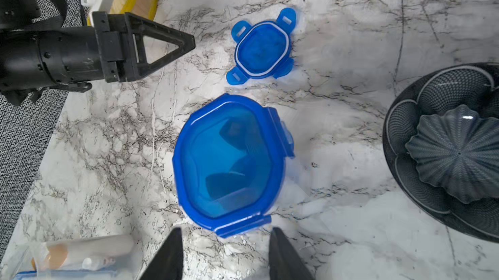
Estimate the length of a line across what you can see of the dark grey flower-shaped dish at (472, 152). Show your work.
True span ≈ 11.4 cm
Edges: (470, 64), (470, 234)
Span in pixels = 234 - 64 = 170 px
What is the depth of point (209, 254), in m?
0.295
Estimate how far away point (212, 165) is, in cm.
16.1
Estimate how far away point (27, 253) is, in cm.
26.5
